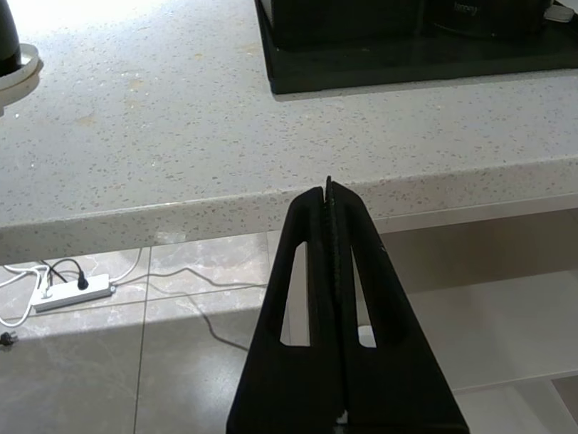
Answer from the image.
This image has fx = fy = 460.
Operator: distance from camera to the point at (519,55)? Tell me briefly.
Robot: 17.7 in from the camera.
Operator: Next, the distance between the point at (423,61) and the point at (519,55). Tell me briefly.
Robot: approx 3.7 in
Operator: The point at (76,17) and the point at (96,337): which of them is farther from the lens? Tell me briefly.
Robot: Probably the point at (96,337).
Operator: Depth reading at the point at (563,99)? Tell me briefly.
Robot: 16.0 in from the camera.
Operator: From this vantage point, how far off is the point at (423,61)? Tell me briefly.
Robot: 17.7 in from the camera.
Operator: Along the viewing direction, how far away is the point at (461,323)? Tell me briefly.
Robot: 28.3 in, roughly.
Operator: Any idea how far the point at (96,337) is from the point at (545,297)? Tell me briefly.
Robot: 43.6 in
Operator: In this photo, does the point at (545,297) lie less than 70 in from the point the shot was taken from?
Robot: yep
